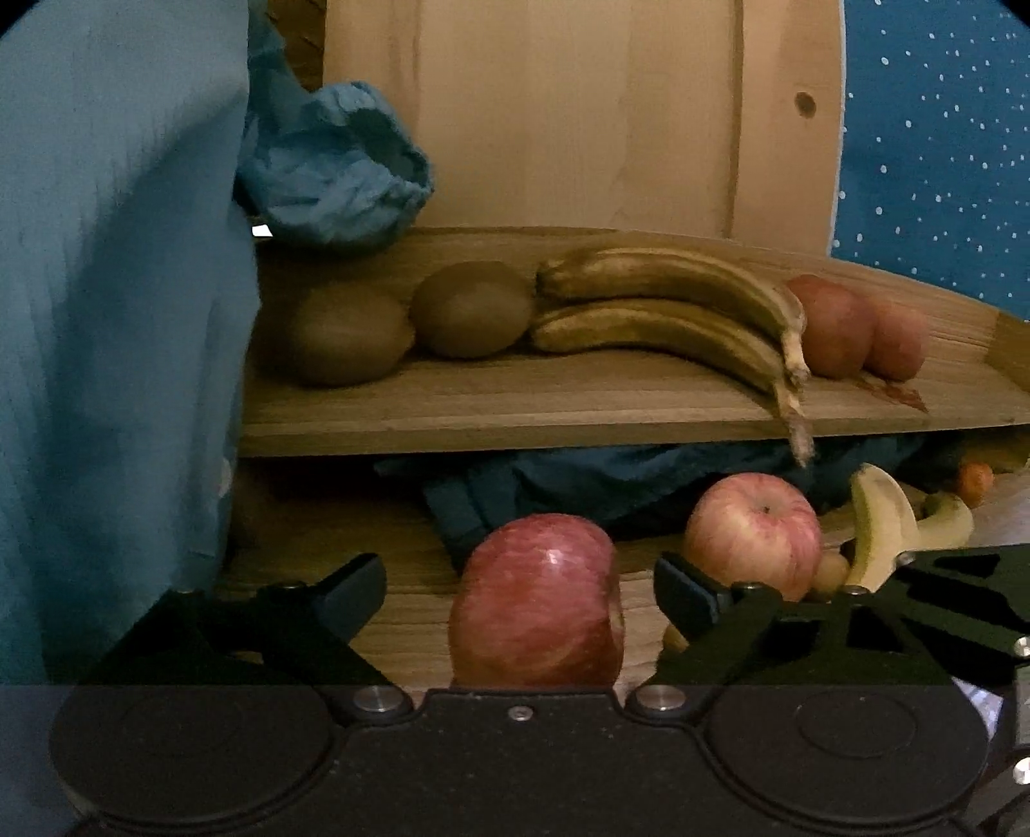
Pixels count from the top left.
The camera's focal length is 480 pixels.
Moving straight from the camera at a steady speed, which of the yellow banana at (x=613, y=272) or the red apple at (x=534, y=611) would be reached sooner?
The red apple
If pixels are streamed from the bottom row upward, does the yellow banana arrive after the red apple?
Yes
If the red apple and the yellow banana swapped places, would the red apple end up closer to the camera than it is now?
No
